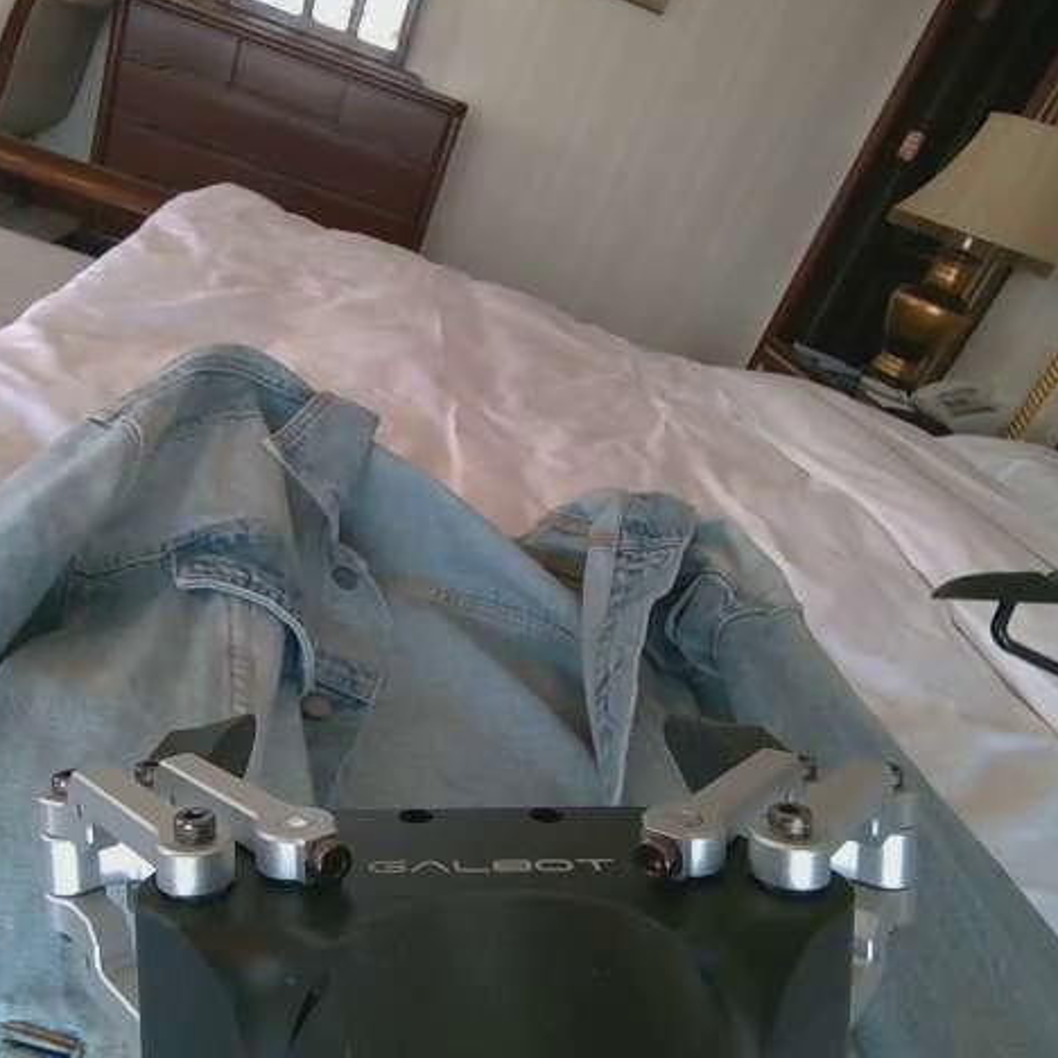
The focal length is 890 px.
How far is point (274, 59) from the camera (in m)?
2.908
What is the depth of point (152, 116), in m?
2.972
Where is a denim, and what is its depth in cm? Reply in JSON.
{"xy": [213, 554], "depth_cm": 42.5}
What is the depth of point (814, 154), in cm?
361.4
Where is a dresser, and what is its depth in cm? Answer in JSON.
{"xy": [218, 96], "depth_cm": 295.0}
